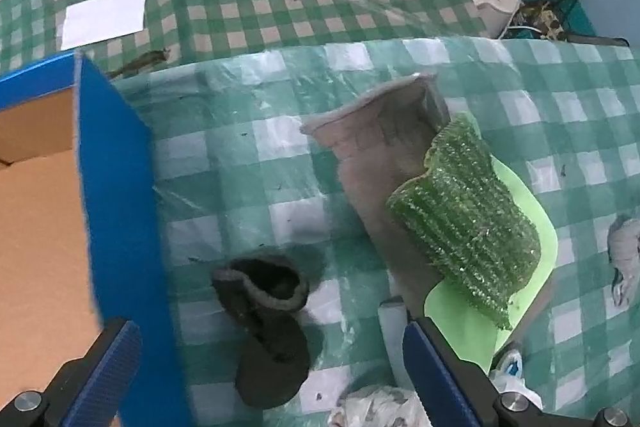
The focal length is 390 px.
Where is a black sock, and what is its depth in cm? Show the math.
Location: (268, 332)
Edge pixels: (253, 255), (286, 403)
Size in the image = sqrt((286 - 253)^2 + (403 - 255)^2) = 152 px
Physical size: about 9.1 cm
Depth = focal length * physical size / size in the image = 390 * 9.1 / 152 = 23.3 cm
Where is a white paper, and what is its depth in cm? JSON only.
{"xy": [105, 15], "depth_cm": 66.9}
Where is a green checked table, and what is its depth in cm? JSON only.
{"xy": [591, 116], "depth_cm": 26.6}
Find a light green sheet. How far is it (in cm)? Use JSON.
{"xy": [546, 249], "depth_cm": 22.3}
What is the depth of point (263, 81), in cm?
27.4
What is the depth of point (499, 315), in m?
0.188
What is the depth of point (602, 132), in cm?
26.4
